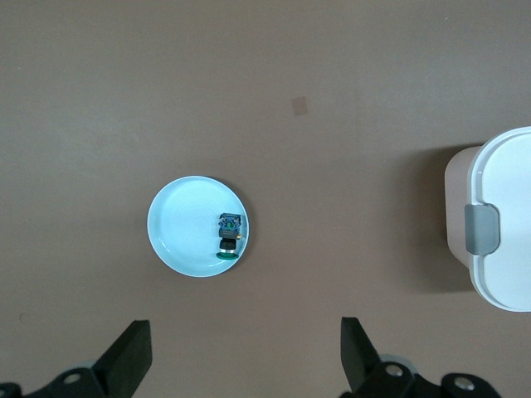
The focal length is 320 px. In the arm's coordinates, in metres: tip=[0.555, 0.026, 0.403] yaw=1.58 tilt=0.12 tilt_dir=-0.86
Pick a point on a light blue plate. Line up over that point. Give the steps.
Light blue plate: at (187, 209)
Where the gripper would land: (284, 198)
Gap right in the picture: about -0.176 m
Gap up in the picture: about -0.017 m
Picture right, in the arm's axes = (cos(yaw), sin(yaw)) = (cos(1.58), sin(1.58)) = (-0.009, 1.000)
Picture up, in the arm's axes = (-sin(yaw), cos(yaw)) = (-1.000, -0.009)
Move = gap right * picture right + gap up * picture up = -0.176 * (-0.009, 1.000) + (-0.017) * (-1.000, -0.009) = (0.019, -0.176) m
New position = tip + move = (0.555, 0.026) + (0.019, -0.176) = (0.574, -0.150) m
Distance to move = sqrt(0.019^2 + (-0.176)^2) = 0.177 m
Lined up before moving (within 0.02 m)? 0.177 >= 0.02, so no
